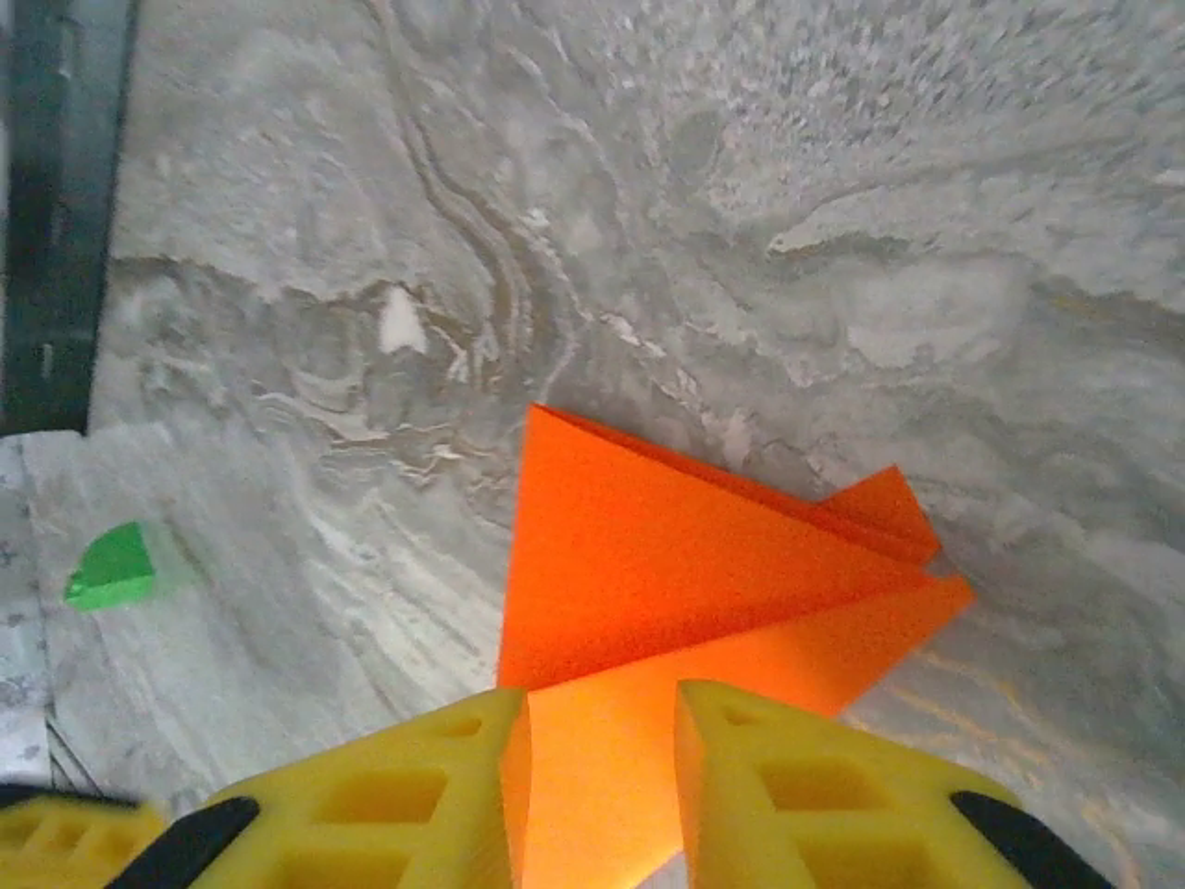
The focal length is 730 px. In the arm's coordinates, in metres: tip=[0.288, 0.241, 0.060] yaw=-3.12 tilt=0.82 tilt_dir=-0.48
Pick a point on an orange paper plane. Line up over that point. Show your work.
Orange paper plane: pixel (663, 569)
Spot straight below the gripper: (746, 647)
Error right in the image ≈ -0.019 m
Error up in the image ≈ 0.010 m
Image right, in the arm's axes = (cos(yaw), sin(yaw)) = (cos(-3.12), sin(-3.12)) = (-1.000, -0.022)
Image up, in the arm's axes = (-sin(yaw), cos(yaw)) = (0.022, -1.000)
Move = error right × image right + error up × image up = -0.019 × (-1.000, -0.022) + 0.010 × (0.022, -1.000) = (0.019, -0.010) m
Goal = tip + move = (0.288, 0.241) + (0.019, -0.010) = (0.307, 0.231) m
Length of the move = √(0.019² + (-0.010)²) = 0.021 m
Already lined up (within 0.02 m)? 0.021 ≥ 0.02, so no
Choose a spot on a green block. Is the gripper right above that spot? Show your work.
Green block: pixel (113, 575)
Spot straight below the gripper: (746, 647)
Error right in the image ≈ -0.349 m
Error up in the image ≈ -0.043 m (measured in the arm's xy plane; from this camera angle, the point appears above the landing spot)
Image right, in the arm's axes = (cos(yaw), sin(yaw)) = (cos(-3.12), sin(-3.12)) = (-1.000, -0.022)
Image up, in the arm's axes = (-sin(yaw), cos(yaw)) = (0.022, -1.000)
Move = error right × image right + error up × image up = -0.349 × (-1.000, -0.022) + (-0.043) × (0.022, -1.000) = (0.348, 0.051) m
Goal = tip + move = (0.288, 0.241) + (0.348, 0.051) = (0.636, 0.292) m
Length of the move = √(0.348² + 0.051²) = 0.352 m
Lined up (within 0.02 m)? 0.352 ≥ 0.02, so no
